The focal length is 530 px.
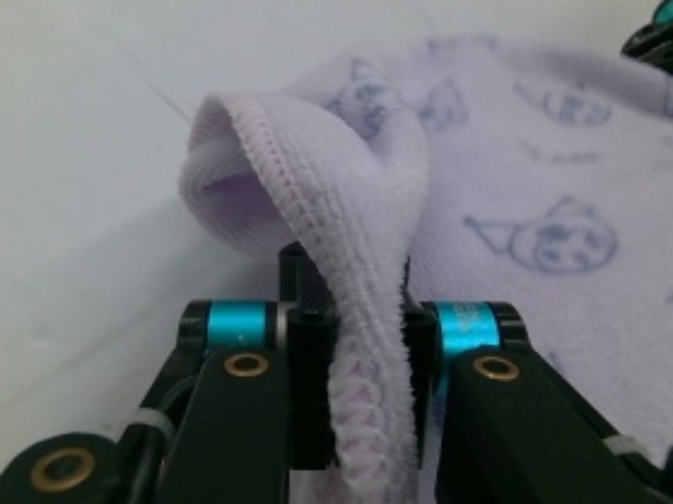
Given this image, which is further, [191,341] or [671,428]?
[671,428]

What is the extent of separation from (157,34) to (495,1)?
16.3 cm

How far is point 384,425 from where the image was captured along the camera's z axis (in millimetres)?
82

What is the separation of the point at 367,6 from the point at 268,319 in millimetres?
195

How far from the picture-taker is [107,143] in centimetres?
16.0

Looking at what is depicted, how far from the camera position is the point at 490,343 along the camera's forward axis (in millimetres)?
84

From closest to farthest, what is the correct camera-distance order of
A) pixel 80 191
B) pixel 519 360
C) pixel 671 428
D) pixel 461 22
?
pixel 519 360
pixel 671 428
pixel 80 191
pixel 461 22

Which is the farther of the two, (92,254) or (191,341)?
(92,254)

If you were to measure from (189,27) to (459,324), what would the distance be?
171 millimetres

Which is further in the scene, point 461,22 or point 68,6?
point 461,22

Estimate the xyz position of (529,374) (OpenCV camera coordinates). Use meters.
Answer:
(0.026, 0.016, 0.072)

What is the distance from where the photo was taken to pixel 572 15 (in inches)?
10.53

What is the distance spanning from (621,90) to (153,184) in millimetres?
158

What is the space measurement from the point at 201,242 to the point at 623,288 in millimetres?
117

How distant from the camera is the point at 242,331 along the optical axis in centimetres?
8.3

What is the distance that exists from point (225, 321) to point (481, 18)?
0.221 metres

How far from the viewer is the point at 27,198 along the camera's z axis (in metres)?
0.142

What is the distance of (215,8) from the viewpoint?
0.212 metres

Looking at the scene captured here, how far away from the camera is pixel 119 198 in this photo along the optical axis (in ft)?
0.490

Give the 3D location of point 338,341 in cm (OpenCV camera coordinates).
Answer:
(0.0, 1.5, 8.6)

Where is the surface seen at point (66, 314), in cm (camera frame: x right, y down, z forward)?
(-6.8, 1.6, 12.6)

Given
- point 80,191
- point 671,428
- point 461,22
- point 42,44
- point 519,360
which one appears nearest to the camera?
point 519,360

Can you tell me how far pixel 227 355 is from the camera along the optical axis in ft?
0.236
